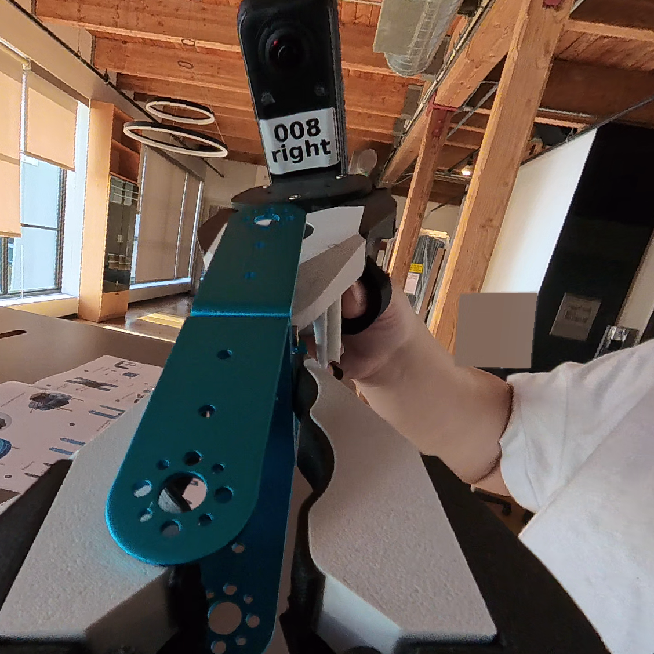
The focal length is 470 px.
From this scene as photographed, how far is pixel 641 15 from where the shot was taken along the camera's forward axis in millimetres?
3699

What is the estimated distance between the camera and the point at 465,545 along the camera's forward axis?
0.245 feet

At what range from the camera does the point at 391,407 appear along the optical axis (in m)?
0.368

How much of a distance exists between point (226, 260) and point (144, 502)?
76 mm

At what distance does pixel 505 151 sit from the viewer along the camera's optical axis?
2.669 meters

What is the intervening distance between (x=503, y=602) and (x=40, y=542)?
0.072m

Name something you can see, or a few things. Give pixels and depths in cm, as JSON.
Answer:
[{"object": "long blue bracket", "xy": [242, 626], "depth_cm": 8.2}, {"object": "white sleeve", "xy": [595, 421], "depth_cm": 35.6}]

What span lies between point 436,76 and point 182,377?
17.171ft

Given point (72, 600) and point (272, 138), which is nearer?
point (72, 600)

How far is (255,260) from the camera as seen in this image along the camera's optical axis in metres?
0.134

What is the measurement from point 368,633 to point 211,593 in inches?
1.42

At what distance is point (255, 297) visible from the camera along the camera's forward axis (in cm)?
11.9

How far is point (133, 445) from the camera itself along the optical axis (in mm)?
80

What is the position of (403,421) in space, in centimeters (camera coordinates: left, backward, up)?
(-5.7, -37.2, -7.8)

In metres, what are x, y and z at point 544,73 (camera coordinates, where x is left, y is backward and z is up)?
(-0.973, -2.627, 1.135)

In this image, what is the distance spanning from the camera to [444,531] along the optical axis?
0.077 m
